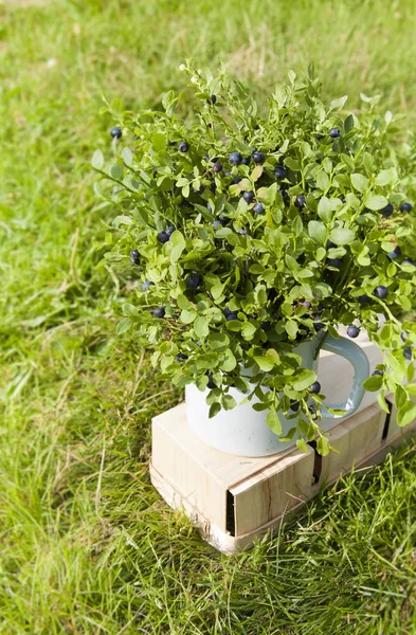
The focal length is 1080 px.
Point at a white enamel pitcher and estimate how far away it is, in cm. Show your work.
Position in the image: (253, 422)
Edges: (200, 437), (367, 359)
Size in pixels = sqrt((367 - 200)^2 + (437 - 359)^2) = 184 px
Real size: about 12.6 cm
Depth = focal length * real size / size in pixels = 1080 * 12.6 / 184 = 74.0 cm
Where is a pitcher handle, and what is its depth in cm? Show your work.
Position in the image: (358, 369)
Edges: (345, 338), (348, 415)
Size in pixels = sqrt((348 - 345)^2 + (415 - 338)^2) = 77 px
Real size: about 5.2 cm
Depth = focal length * real size / size in pixels = 1080 * 5.2 / 77 = 72.9 cm
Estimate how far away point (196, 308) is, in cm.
67.5
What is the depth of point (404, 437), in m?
0.85
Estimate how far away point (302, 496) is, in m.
0.79
